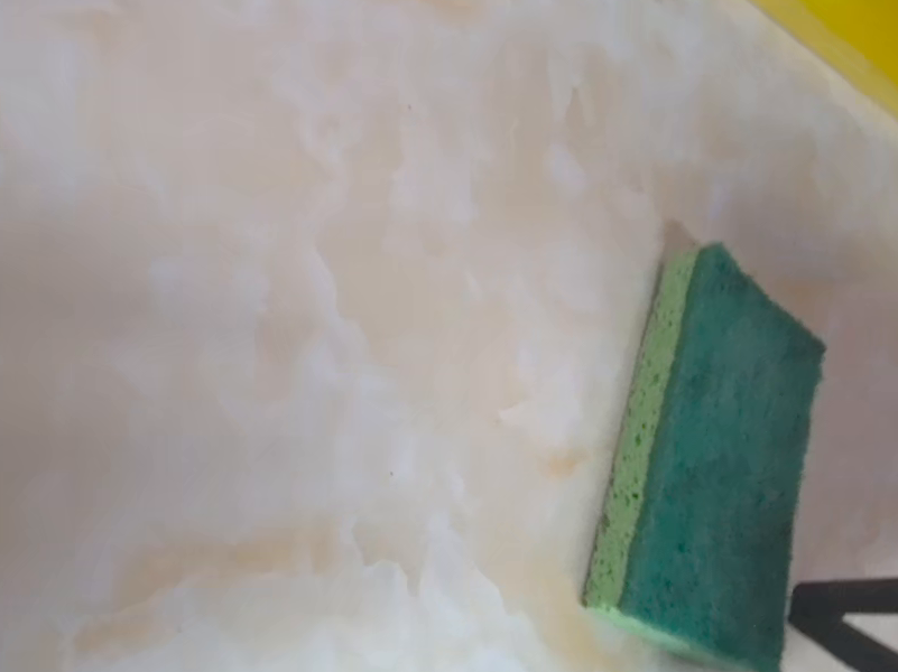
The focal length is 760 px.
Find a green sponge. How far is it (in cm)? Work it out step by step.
Location: (690, 561)
Endpoints: (677, 652), (755, 285)
Apparent span = √((755 - 677)² + (652 - 285)²) = 375 px
True span ≈ 11.5 cm
Distance from the camera = focal length × true span / apparent span = 760 × 11.5 / 375 = 23.3 cm
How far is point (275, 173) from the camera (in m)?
0.18
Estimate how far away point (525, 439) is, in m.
0.22
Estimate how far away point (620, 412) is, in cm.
24.0
